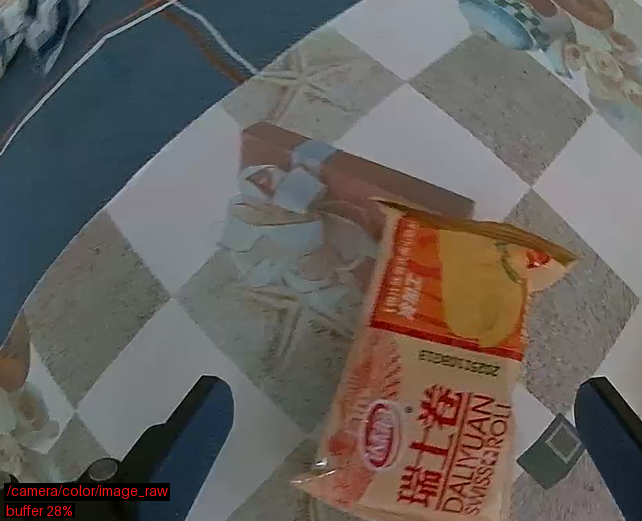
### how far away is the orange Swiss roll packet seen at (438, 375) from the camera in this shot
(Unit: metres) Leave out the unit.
0.102

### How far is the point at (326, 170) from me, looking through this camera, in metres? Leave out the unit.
0.151

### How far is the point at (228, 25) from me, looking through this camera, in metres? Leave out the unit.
0.171

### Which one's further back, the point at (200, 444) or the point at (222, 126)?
point at (222, 126)

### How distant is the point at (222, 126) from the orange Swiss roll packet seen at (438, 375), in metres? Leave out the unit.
0.120

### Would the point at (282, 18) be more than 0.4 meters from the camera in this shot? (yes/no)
No.

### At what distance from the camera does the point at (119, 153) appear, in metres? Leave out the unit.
0.156

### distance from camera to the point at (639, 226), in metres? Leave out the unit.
0.140

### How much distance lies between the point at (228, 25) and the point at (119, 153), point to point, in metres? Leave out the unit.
0.076

